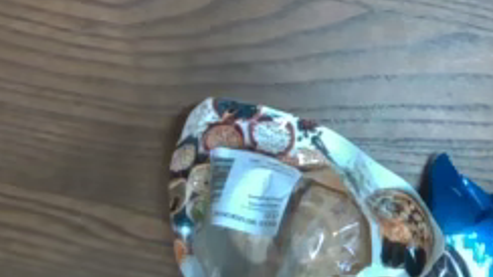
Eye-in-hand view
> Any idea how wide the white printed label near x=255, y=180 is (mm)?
Maybe 34 millimetres.
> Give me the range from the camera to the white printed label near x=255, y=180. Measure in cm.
Around 29.1 centimetres.
